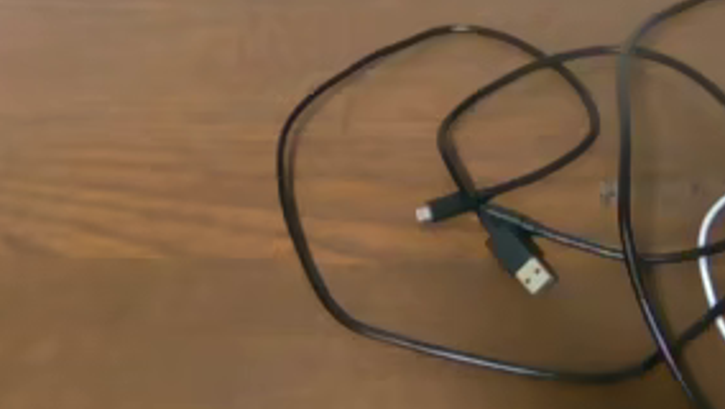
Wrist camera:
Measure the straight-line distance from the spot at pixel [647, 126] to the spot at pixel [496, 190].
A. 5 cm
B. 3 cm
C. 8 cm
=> C
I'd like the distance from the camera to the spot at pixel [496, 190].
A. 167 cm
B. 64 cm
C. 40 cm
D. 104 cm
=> C
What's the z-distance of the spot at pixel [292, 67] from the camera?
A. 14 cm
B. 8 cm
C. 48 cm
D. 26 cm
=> C
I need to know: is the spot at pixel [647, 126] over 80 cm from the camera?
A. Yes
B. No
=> B
